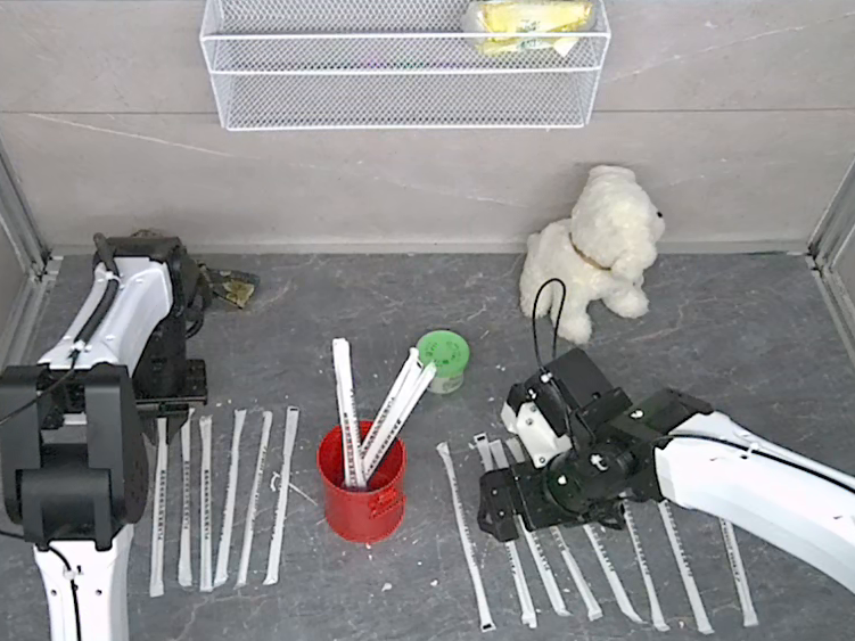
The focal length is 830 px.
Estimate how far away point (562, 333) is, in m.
1.11
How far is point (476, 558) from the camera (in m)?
0.92
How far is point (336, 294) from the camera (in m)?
1.19
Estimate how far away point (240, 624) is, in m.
0.88
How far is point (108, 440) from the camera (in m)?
0.61
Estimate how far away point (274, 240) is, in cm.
126.1
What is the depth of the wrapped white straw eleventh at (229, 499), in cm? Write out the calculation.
Edges: (220, 588), (238, 410)
True span ≈ 22.1 cm
Span in pixels = √((238 - 220)² + (588 - 410)²) = 179 px
Distance from the camera = focal length · true span / span in pixels = 830 · 22.1 / 179 = 102.5 cm
